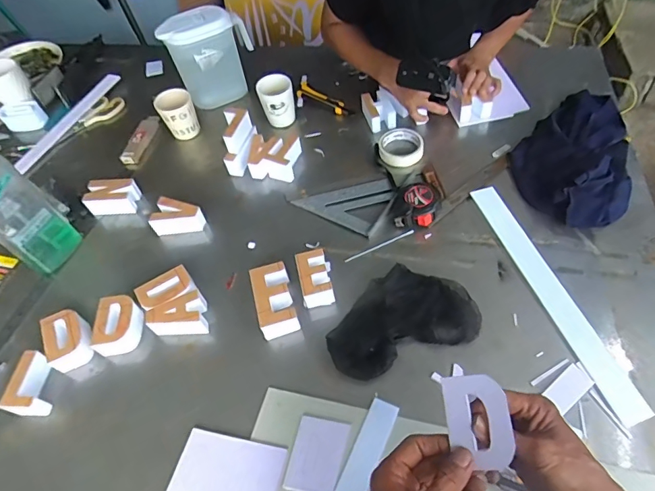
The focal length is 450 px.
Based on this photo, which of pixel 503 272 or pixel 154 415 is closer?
pixel 154 415

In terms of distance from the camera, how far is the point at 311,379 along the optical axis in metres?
0.662

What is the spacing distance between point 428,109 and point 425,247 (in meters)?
0.331

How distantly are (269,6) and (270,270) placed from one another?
54.17 inches

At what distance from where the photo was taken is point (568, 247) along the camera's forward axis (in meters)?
0.737

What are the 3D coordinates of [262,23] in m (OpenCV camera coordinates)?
(-0.246, -0.860, 1.769)

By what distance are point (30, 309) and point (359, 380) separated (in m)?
0.570

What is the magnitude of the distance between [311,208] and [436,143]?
31.6cm

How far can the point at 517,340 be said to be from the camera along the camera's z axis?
66.8cm

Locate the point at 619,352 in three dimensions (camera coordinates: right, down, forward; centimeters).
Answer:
(44.1, 16.1, 63.6)

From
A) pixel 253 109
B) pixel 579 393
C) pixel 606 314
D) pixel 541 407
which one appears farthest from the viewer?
pixel 253 109

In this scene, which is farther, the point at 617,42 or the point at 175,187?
the point at 617,42

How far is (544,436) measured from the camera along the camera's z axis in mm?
372

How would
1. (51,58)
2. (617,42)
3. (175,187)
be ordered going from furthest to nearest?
(617,42) → (51,58) → (175,187)

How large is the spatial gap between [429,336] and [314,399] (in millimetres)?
196

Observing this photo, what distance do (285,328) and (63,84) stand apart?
856mm

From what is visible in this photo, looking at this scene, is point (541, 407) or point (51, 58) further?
point (51, 58)

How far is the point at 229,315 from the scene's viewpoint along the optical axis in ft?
2.506

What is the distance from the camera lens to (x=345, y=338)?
68.3 centimetres

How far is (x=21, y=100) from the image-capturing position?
1.076 meters

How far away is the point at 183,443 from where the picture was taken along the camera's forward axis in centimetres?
64.0

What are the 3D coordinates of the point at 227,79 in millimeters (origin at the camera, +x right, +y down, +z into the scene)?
(-224, -378, 1048)

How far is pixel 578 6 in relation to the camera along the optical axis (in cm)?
211.0
